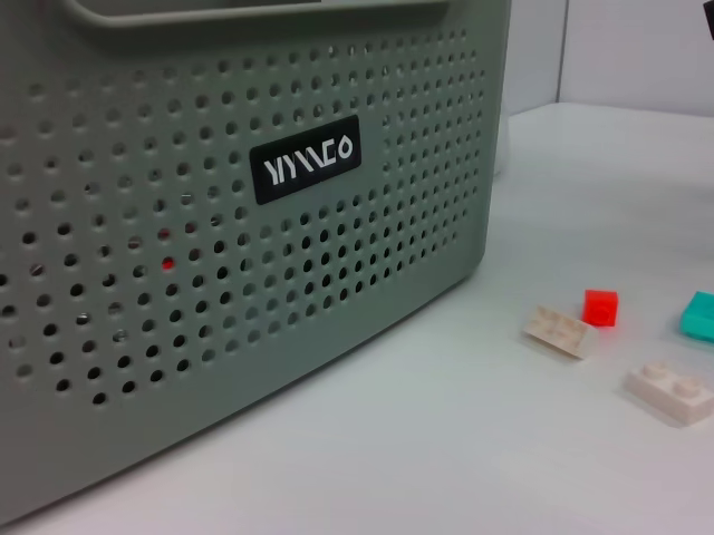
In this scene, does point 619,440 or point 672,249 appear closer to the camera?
point 619,440

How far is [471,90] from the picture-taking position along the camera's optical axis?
340mm

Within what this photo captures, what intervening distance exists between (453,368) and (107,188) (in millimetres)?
179

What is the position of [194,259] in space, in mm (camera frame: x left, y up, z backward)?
(54, 5, -238)

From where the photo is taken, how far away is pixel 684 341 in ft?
1.103

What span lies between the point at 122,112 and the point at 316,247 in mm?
99

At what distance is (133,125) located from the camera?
0.689ft

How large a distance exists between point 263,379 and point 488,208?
18.2cm

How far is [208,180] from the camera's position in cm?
23.3

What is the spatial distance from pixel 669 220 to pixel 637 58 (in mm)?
437

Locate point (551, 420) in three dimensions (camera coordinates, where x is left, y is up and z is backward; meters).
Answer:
(-0.083, -0.061, -0.280)

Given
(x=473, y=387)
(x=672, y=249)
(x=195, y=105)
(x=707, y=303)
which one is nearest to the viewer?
(x=195, y=105)

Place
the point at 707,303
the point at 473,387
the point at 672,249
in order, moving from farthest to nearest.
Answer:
the point at 672,249
the point at 707,303
the point at 473,387

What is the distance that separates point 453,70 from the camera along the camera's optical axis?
322 mm

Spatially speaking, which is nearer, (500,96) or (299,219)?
(299,219)

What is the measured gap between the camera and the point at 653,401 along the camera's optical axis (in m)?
0.287

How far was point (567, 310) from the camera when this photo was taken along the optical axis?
0.369 m

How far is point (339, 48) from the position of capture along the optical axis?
26.0 centimetres

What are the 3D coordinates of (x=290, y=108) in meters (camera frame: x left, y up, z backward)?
(0.022, 0.060, -0.250)

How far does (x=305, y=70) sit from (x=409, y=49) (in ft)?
0.207

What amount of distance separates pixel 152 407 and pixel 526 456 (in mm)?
140

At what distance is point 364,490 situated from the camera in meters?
0.245

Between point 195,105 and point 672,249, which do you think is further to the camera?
point 672,249
